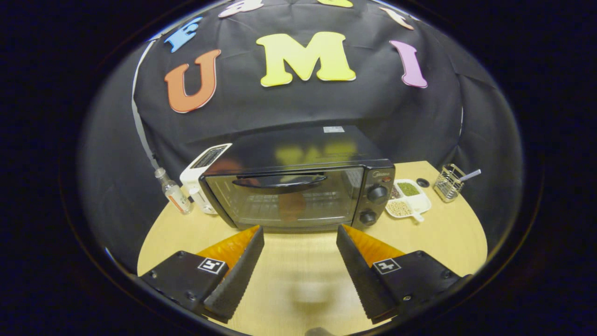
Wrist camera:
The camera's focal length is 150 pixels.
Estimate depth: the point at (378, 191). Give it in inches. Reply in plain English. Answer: In this image, the depth of the point at (378, 191) is roughly 8.5 inches.
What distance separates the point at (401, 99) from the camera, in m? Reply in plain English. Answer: The estimated depth of the point at (401, 99) from the camera is 0.458 metres.
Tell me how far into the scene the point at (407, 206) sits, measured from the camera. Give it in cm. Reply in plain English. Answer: Seen from the camera, the point at (407, 206) lies at a depth of 31.8 centimetres.
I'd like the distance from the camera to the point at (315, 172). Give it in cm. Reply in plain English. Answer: Seen from the camera, the point at (315, 172) lies at a depth of 20.8 centimetres.
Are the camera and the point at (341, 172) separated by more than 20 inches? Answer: no
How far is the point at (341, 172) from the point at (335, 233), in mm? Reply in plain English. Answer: Straight-line distance, the point at (341, 172) to the point at (335, 233): 194 millimetres.
